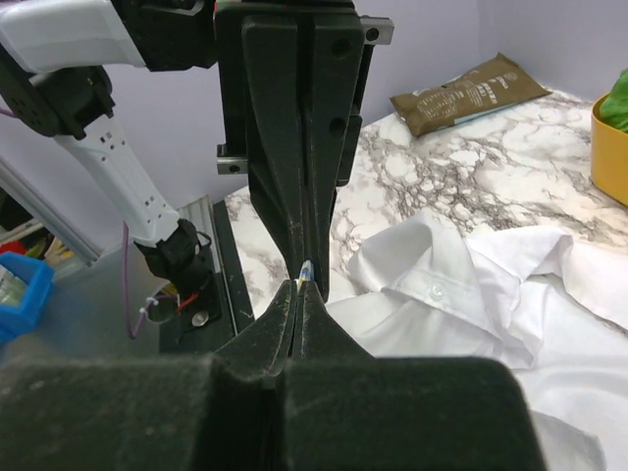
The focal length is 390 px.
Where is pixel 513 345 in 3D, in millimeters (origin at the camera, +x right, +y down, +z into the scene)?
(200, 110, 388)

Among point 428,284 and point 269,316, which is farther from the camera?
point 428,284

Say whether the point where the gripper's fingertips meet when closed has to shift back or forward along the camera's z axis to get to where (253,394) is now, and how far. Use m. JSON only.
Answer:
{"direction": "back", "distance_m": 0.104}

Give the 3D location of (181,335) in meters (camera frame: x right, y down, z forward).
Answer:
(-0.220, 0.158, 0.622)

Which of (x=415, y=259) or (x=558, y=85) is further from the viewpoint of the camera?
(x=558, y=85)

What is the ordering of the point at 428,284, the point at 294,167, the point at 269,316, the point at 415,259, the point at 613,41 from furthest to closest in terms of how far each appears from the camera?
1. the point at 613,41
2. the point at 415,259
3. the point at 428,284
4. the point at 294,167
5. the point at 269,316

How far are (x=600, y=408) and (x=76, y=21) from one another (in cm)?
56.1

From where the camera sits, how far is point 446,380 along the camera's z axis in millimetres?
33

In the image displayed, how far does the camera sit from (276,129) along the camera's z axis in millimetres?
165

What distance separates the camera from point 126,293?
0.717 m

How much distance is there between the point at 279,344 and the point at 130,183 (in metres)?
0.493

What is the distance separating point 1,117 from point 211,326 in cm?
54.9

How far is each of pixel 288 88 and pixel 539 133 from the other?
673mm

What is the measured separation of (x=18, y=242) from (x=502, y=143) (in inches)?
93.21

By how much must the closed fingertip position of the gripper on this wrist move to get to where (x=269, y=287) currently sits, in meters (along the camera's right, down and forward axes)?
(-0.072, 0.062, 0.488)

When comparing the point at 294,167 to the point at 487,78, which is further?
the point at 487,78

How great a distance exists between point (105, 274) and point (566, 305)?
84.0cm

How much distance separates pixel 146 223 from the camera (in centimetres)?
54.6

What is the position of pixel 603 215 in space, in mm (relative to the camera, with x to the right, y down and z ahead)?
(391, -30, 517)

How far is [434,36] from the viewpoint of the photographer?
86.7 centimetres

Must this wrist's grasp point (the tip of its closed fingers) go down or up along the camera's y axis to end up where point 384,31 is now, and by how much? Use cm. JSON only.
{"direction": "up", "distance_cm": 11.3}

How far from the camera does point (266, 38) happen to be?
0.481 feet

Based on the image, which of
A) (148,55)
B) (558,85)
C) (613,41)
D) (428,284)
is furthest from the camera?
(558,85)

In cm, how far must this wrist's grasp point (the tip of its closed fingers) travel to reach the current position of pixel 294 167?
5.5

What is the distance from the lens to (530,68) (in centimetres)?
81.0

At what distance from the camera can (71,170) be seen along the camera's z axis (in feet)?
2.579

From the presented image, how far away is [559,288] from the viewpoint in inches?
17.98
